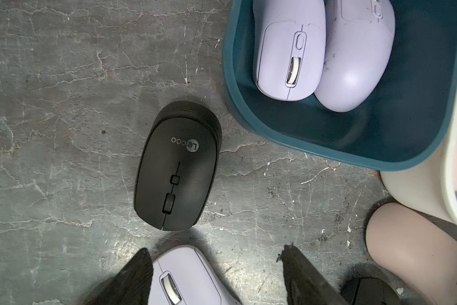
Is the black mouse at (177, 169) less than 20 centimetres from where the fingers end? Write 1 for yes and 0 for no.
1
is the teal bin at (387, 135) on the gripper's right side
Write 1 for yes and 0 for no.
1
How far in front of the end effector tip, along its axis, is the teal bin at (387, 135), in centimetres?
9.3 centimetres forward.
